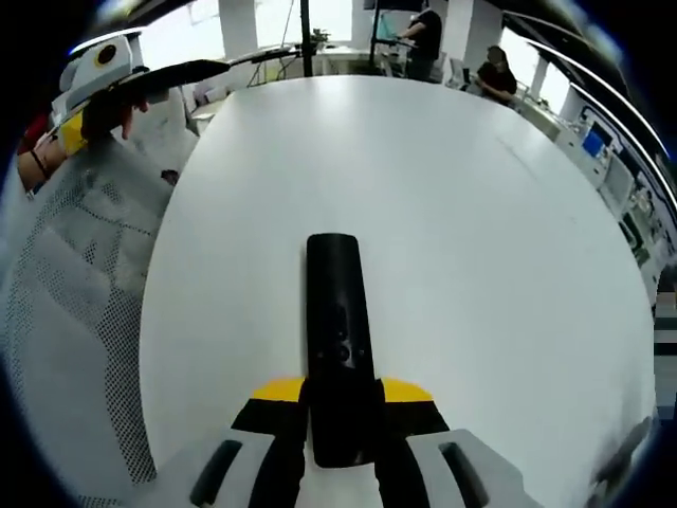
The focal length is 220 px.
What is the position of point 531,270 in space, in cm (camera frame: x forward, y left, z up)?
(16.6, -19.5, 0.0)

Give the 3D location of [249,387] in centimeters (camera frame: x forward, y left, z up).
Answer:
(12.1, 5.8, -7.5)

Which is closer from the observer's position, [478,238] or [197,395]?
[197,395]

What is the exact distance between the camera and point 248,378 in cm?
12.4

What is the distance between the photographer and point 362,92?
39.6 centimetres

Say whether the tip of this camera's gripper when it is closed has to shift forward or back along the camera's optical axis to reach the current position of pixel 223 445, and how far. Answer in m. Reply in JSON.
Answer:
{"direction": "back", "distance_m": 0.079}

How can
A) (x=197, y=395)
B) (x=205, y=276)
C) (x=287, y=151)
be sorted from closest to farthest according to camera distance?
1. (x=197, y=395)
2. (x=205, y=276)
3. (x=287, y=151)

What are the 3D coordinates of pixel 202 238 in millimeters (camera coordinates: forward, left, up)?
(179, 127, 30)

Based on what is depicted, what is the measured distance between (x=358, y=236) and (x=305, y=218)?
0.049 meters

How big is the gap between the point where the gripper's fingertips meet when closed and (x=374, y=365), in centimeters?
1.2

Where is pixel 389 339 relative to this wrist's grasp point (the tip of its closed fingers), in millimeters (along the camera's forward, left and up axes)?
(11, -21, 11)

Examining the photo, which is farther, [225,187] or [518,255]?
[225,187]

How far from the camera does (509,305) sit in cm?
14.8

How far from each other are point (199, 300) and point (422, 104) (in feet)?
1.790

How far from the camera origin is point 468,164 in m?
0.248

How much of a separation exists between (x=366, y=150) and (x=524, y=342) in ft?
0.872

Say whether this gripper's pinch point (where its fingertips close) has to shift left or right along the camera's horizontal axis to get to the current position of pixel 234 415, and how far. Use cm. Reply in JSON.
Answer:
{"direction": "left", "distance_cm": 7.9}

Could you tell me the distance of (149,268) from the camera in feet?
0.533

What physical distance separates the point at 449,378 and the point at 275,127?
0.379 m

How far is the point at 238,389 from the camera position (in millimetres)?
120

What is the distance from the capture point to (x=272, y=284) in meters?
0.158

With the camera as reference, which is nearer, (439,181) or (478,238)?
(478,238)

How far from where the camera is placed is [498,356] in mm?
129

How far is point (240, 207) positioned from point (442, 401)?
0.764 ft

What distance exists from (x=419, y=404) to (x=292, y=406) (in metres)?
0.053

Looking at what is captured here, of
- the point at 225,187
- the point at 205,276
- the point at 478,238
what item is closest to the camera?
the point at 205,276

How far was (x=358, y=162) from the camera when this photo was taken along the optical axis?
233 mm
